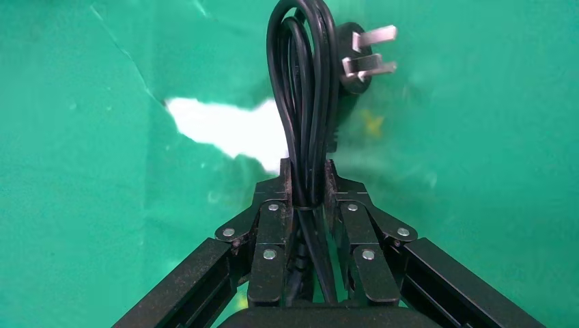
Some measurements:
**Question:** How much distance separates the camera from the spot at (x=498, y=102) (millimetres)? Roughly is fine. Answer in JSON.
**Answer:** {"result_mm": 157}

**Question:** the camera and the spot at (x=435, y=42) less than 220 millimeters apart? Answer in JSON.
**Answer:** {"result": true}

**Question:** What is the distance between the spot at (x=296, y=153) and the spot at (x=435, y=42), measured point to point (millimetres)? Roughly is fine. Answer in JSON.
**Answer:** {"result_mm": 98}

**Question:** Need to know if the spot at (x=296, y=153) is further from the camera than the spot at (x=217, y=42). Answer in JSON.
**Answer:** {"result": false}

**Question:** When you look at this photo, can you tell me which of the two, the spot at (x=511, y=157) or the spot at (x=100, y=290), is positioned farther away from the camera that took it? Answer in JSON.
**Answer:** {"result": "spot at (x=100, y=290)"}

